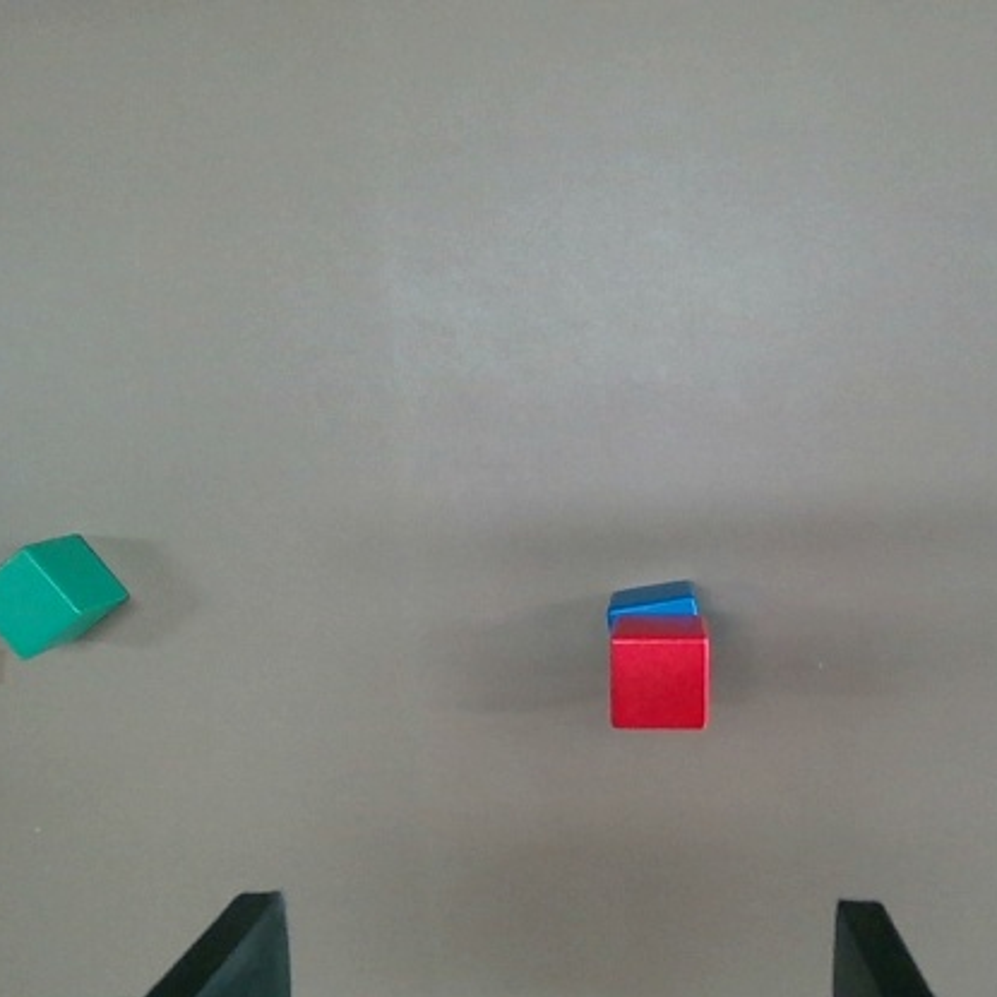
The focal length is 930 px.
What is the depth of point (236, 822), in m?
0.60
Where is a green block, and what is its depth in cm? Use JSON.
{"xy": [56, 587], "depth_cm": 52.0}
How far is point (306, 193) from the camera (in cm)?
52.1
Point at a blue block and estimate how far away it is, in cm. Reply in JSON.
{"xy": [676, 599], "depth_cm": 52.0}
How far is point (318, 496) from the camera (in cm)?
55.5
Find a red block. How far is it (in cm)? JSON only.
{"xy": [659, 654], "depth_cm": 46.5}
